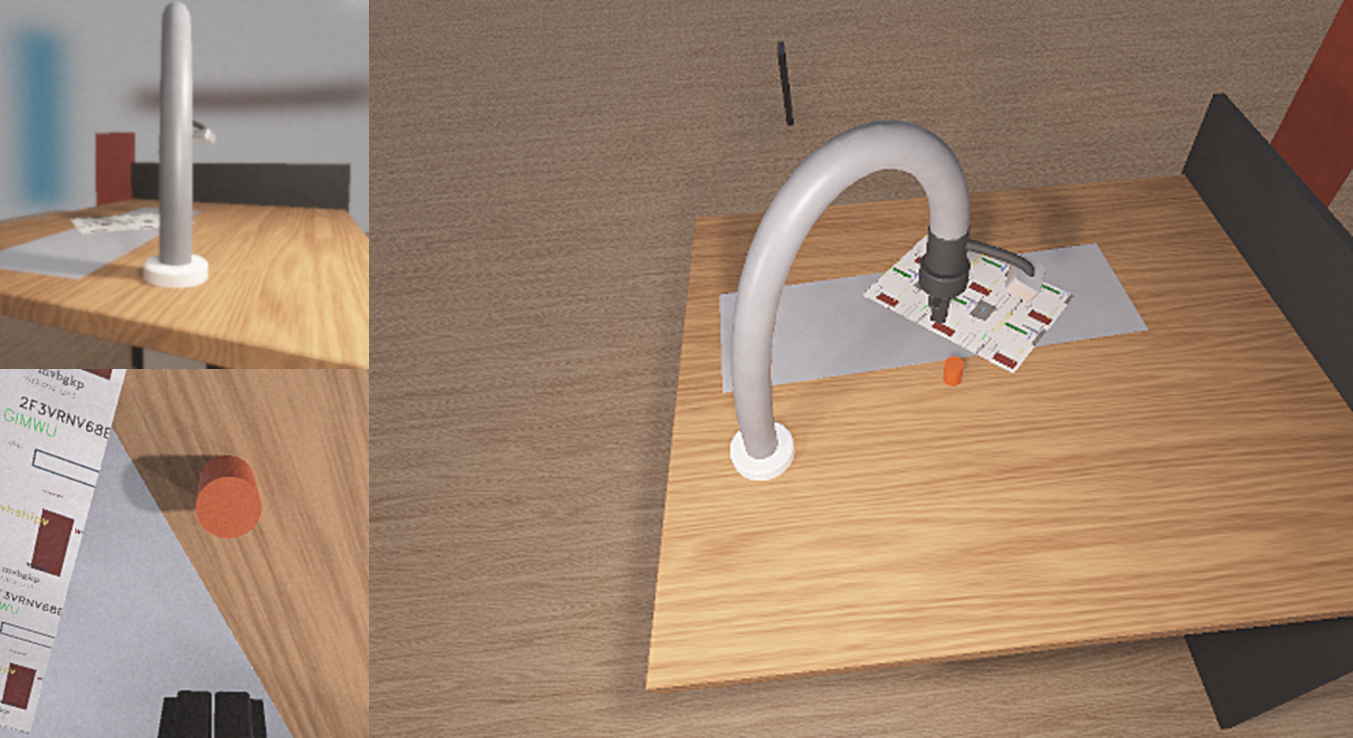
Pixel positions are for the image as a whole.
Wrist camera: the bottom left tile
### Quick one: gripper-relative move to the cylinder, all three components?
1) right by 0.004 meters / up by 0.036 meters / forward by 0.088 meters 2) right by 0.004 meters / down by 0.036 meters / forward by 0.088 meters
1) right by 0.004 meters / up by 0.036 meters / forward by 0.088 meters

